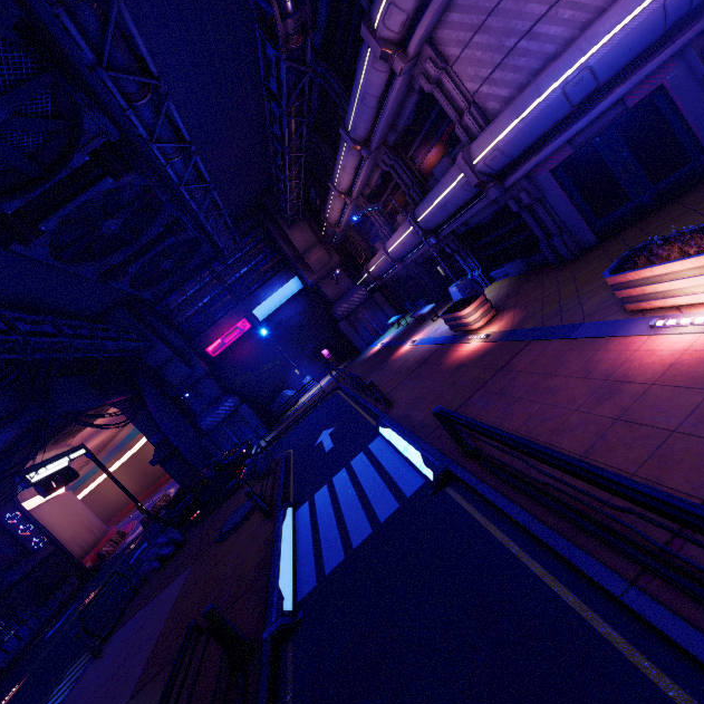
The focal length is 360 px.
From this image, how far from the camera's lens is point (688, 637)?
2579 mm

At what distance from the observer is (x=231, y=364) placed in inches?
1136

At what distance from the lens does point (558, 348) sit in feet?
23.7

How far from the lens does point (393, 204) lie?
18.8 m

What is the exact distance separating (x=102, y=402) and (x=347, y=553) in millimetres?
20782

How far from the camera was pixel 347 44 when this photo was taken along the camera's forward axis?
1337 cm

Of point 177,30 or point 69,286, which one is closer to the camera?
point 177,30

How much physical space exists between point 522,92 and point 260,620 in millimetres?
13130

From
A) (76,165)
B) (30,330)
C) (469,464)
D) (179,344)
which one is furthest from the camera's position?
(179,344)

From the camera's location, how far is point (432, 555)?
5.26 m

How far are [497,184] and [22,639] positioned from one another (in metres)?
36.2

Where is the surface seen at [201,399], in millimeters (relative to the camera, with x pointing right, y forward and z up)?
(-10815, 25664, -3447)

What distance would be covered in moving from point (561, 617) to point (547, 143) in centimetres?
1050

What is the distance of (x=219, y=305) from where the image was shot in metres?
27.7

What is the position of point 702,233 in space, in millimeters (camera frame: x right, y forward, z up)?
(5244, 5332, 1770)

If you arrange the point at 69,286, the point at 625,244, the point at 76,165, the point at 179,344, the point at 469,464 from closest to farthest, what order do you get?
the point at 469,464, the point at 625,244, the point at 76,165, the point at 69,286, the point at 179,344

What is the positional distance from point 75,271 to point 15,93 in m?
7.98

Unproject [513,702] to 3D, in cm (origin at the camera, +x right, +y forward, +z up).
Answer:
(143, 315, -309)

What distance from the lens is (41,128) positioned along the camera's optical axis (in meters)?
9.15

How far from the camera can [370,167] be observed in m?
17.1

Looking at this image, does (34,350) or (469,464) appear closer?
(469,464)

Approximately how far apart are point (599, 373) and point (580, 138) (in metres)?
7.83

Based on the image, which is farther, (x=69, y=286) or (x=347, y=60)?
(x=69, y=286)
